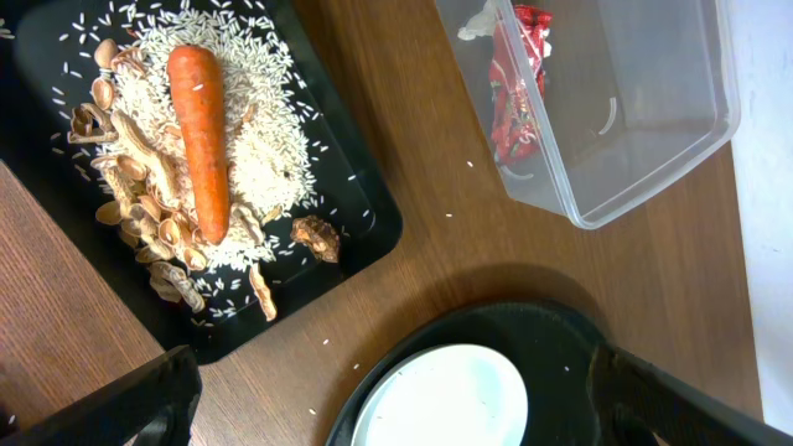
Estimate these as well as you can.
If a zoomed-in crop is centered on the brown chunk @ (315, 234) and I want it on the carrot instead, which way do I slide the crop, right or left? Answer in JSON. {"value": "left"}
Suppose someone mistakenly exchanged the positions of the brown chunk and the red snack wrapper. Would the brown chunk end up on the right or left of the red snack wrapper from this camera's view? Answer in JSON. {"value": "right"}
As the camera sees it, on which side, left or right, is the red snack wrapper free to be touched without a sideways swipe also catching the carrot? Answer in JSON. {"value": "right"}
